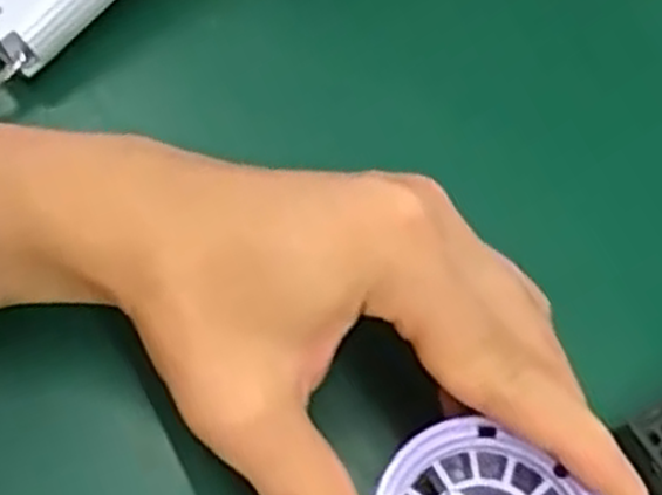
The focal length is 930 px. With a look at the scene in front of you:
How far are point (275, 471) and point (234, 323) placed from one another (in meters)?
0.039

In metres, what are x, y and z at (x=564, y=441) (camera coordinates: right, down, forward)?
(0.059, 0.049, 0.253)

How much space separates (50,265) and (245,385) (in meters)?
0.072

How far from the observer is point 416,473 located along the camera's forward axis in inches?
10.45

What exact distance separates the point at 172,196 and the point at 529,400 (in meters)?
0.109

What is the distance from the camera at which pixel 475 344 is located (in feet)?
0.798

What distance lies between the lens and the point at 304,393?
9.64 inches

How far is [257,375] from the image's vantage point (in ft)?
0.763

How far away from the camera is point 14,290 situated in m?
0.277

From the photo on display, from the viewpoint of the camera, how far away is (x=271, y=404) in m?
0.233

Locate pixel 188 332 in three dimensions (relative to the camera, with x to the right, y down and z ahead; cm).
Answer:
(-3.7, 2.1, 23.6)

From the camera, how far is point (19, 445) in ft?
1.032

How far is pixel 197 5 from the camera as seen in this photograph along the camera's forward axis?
396mm

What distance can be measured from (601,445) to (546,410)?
0.017 metres

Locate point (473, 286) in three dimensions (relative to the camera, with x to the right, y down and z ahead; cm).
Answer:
(3.6, 0.9, 24.9)

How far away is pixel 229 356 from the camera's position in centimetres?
23.3

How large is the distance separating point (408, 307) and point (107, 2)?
203mm
